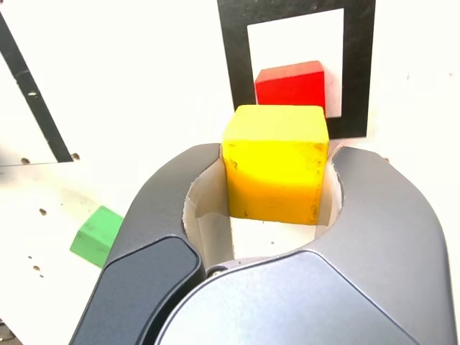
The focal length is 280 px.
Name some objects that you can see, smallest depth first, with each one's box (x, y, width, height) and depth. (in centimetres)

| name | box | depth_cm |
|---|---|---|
| red block | [255, 61, 71, 53] | 16.6 |
| green block | [70, 206, 53, 61] | 27.0 |

